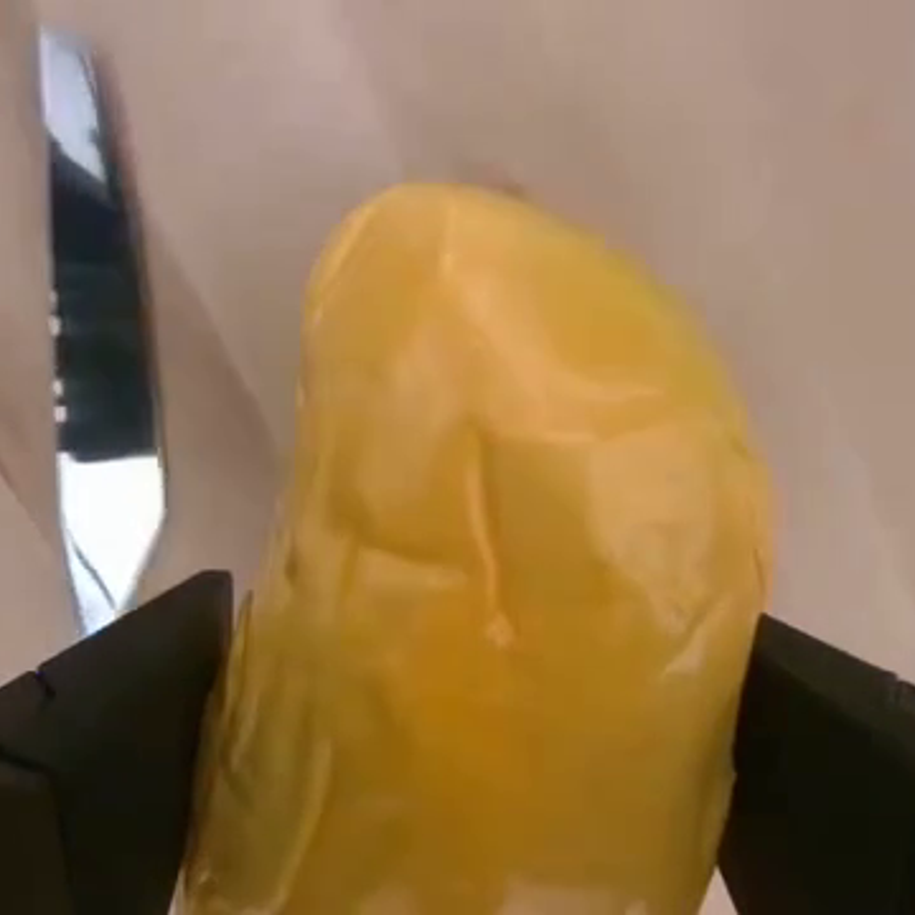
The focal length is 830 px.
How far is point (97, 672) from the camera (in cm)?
7.3
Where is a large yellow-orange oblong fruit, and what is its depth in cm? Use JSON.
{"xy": [468, 753], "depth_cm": 6.9}
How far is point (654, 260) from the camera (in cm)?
13.0
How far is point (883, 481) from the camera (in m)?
0.136
